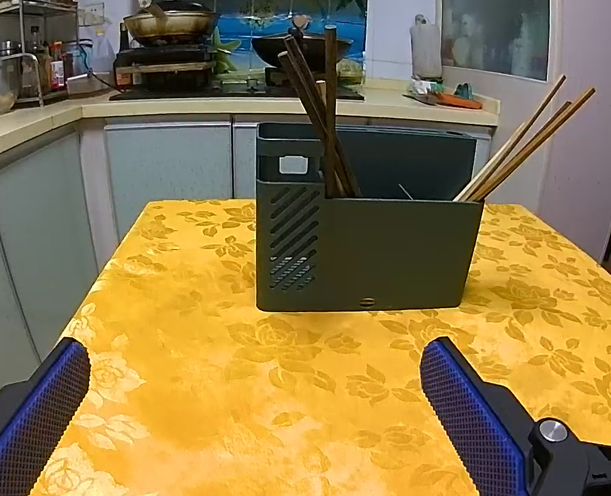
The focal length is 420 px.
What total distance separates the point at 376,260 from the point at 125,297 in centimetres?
24.8

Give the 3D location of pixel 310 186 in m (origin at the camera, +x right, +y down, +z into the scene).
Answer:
(0.004, -0.050, 0.336)

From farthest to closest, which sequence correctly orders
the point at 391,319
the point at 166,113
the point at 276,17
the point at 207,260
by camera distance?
the point at 276,17 > the point at 166,113 > the point at 207,260 > the point at 391,319

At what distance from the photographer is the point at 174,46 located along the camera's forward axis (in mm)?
1108

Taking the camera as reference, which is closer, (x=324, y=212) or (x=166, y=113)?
(x=324, y=212)

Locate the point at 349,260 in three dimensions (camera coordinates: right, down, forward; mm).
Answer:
(39, 12, 372)

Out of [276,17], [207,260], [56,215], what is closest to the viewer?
[207,260]

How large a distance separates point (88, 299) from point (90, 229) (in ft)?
2.960

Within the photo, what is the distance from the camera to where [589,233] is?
0.956 metres

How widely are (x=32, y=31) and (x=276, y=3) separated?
908 millimetres

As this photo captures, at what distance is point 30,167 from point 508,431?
0.999m

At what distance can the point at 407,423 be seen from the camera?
27.2cm

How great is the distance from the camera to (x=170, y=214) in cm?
58.8

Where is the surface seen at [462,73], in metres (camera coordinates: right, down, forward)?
(0.564, -0.596, 1.289)

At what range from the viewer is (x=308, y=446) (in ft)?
0.831

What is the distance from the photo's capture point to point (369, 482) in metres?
0.227

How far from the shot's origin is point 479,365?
0.330 metres

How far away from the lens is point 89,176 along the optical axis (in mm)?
1086

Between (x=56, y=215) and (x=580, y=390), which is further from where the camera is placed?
(x=56, y=215)

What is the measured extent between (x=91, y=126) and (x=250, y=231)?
2.535 ft

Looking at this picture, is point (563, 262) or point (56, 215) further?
point (56, 215)

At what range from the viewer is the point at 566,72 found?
0.770 metres

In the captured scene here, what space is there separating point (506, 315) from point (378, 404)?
7.58 inches
